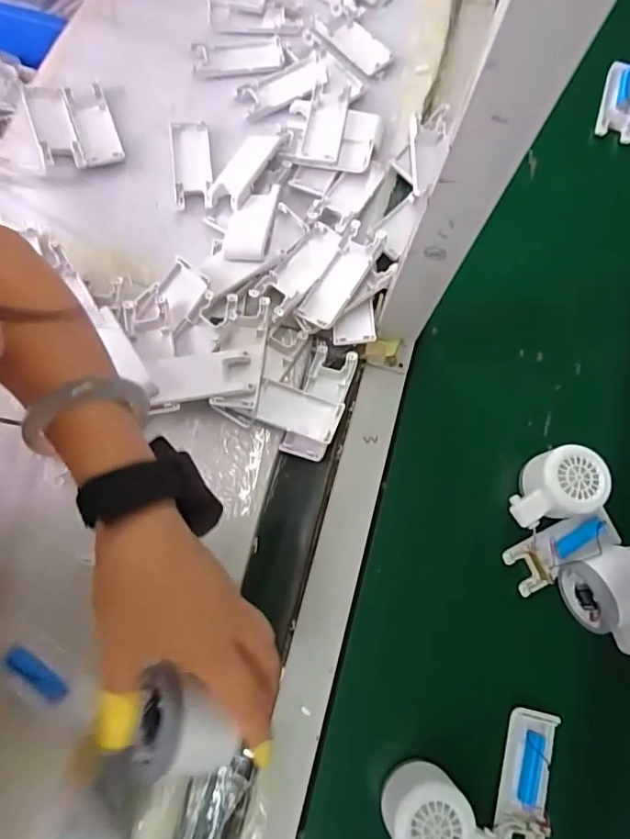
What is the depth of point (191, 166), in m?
0.533
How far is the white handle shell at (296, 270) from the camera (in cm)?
49.8
